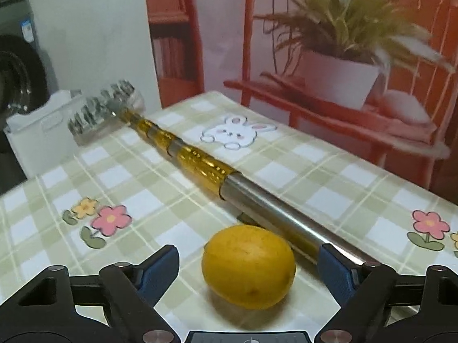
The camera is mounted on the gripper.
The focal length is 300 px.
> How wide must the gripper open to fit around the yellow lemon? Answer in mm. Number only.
60
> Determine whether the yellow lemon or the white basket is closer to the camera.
yellow lemon
